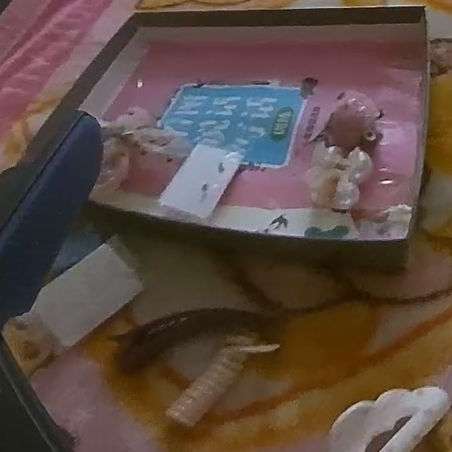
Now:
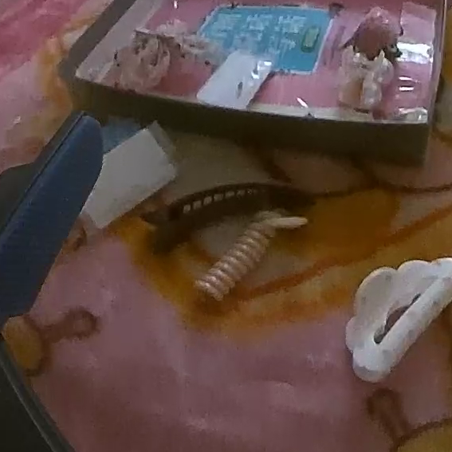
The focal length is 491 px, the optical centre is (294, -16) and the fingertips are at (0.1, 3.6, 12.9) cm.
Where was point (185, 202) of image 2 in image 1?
[150, 327]
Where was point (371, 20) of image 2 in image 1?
[344, 108]
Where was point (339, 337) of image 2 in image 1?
out of view
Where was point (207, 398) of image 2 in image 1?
out of view
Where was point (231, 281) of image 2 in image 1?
[202, 408]
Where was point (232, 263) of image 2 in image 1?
[202, 391]
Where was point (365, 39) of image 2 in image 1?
[339, 131]
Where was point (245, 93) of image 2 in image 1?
[210, 196]
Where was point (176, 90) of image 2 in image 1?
[139, 191]
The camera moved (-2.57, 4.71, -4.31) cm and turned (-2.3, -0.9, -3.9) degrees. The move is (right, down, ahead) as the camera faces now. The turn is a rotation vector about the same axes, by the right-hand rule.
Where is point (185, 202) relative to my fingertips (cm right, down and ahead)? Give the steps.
Same point in image 1: (150, 327)
Lens distortion: too large to triangulate
Depth ≈ 27.0 cm
Right of the camera ≈ -6.6 cm
Down from the camera ≈ 13.2 cm
From the fingertips = (right, down, depth) - fingertips = (-6.6, 13.2, 27.0) - (0.1, 3.6, 12.9) = (-6.7, 9.6, 14.1) cm
Between the fingers? no
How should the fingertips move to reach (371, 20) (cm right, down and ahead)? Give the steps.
Same point in image 1: (344, 108)
Lens distortion: small
Corrected for the turn = (344, 108) rotated by (2.3, 0.9, 3.9) degrees = (343, 91)
Parallax in y = 91 - 20 = 71 px
Pixels from centre = 91 - (-16) = 107 px
Depth = (focal length · move down - pixels from centre · move ahead) / parallax = (491 · 4.71 - 107 · (-4.31)) / 71 = (2312.61 - (-461.17)) / 71 = 2773.78 / 71 = 39.1 cm
Right of the camera = (x - centre x) · depth / focal length = (371 - 294) · 39.1 / 491 = 6.1 cm
Down from the camera = (y - centre y) · depth / focal length = (20 - (-16)) · 39.1 / 491 = 2.9 cm
From the fingertips = (right, down, depth) - fingertips = (6.1, 2.9, 39.1) - (0.1, 3.6, 12.9) = (6.0, -0.7, 26.2) cm
Between the fingers? no
